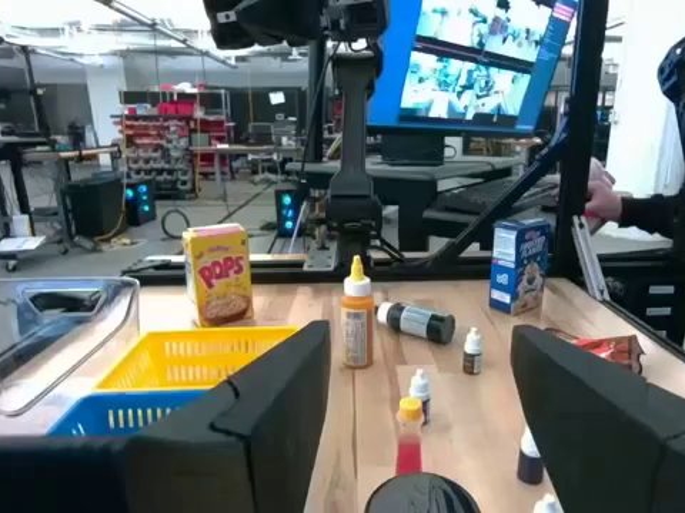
### How far back from the lens is point (36, 126)? I need it in inches.
132.3 inches.

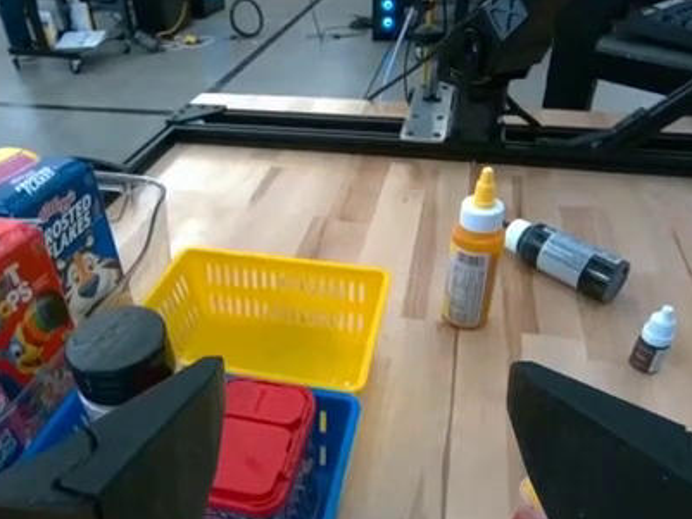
### How far back from the lens is point (292, 6)? I need it in inches.
197.5 inches.

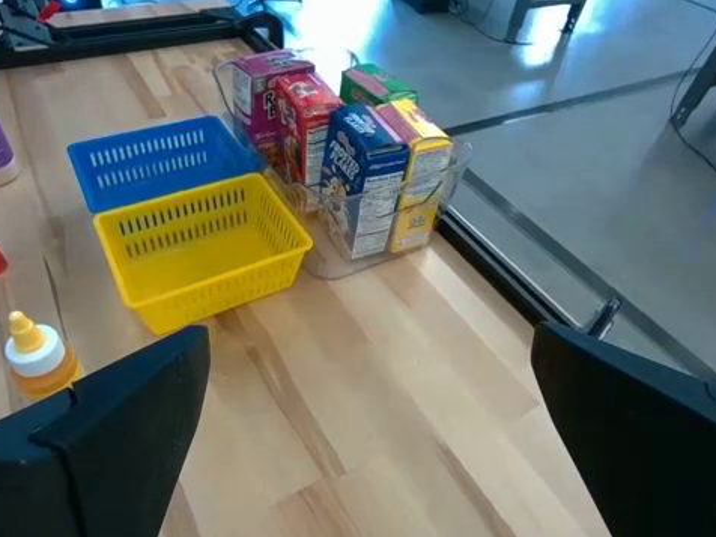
### How far back from the lens is point (226, 285)? I need it in inches.
14.9 inches.

